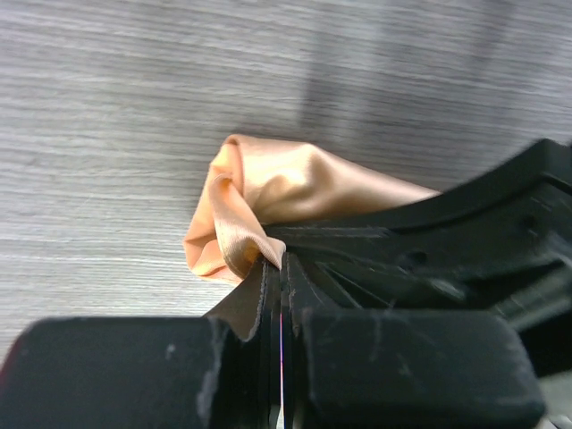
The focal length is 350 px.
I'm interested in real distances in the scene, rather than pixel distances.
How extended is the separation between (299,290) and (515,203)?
2.59 inches

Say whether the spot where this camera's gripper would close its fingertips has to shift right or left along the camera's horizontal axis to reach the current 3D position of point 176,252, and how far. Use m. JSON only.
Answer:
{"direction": "left", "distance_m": 0.053}

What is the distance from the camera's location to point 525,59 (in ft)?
0.499

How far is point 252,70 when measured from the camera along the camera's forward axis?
14.1cm

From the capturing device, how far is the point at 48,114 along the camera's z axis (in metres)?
0.139

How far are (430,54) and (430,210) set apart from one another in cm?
6.9

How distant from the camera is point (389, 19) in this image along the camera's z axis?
13.7 cm

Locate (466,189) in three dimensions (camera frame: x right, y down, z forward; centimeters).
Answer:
(6.3, -1.0, 12.1)

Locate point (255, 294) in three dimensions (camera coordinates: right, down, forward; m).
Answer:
(-0.009, 0.021, 0.095)

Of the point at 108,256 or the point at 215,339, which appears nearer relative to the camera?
the point at 215,339

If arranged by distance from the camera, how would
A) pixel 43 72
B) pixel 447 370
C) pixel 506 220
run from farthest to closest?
pixel 43 72
pixel 506 220
pixel 447 370

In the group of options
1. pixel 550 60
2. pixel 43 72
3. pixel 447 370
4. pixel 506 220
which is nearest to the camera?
pixel 447 370

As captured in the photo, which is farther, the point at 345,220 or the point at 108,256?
the point at 108,256

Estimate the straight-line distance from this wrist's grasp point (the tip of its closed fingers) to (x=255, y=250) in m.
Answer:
0.016

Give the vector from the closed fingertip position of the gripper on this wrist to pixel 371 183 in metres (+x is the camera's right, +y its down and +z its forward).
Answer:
(0.041, -0.033, 0.007)

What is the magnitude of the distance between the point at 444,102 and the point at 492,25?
0.034 metres

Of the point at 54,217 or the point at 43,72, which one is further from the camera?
the point at 54,217

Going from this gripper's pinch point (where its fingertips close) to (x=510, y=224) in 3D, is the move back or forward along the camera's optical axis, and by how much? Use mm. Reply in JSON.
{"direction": "back", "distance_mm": 55}

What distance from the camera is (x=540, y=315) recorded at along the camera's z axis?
91mm

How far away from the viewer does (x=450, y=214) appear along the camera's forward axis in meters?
0.117

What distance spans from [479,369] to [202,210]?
0.134 meters

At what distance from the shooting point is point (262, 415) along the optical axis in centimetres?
7.3

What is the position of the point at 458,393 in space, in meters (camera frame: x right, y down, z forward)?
(0.015, 0.015, 0.030)

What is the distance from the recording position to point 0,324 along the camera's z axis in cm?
18.8

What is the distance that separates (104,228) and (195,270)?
1.95 inches

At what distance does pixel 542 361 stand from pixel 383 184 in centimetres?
8.7

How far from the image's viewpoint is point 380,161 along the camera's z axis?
168 mm
